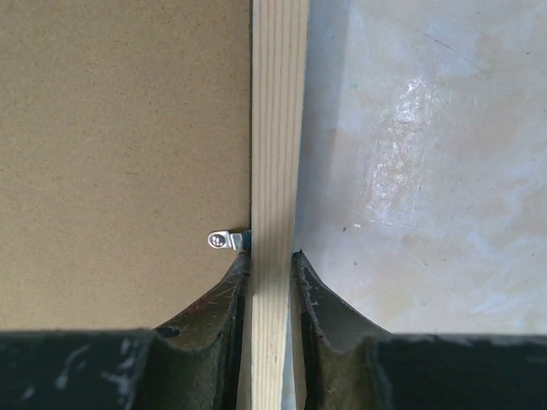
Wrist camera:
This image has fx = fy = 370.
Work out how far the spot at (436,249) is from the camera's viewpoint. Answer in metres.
approximately 0.152m
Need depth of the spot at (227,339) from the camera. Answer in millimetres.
approximately 67mm
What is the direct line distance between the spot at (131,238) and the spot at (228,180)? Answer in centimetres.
approximately 5.0cm
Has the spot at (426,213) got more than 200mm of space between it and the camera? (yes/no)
no
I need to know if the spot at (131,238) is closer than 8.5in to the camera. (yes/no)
yes
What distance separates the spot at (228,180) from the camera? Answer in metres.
approximately 0.142m
